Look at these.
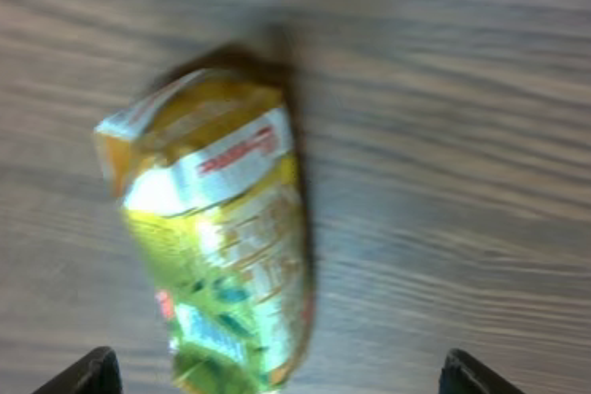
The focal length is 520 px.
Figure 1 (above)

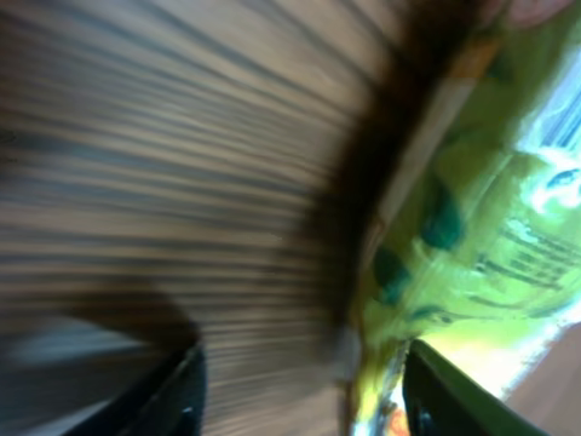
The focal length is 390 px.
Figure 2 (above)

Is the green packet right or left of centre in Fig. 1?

left

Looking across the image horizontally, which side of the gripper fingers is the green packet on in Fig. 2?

right

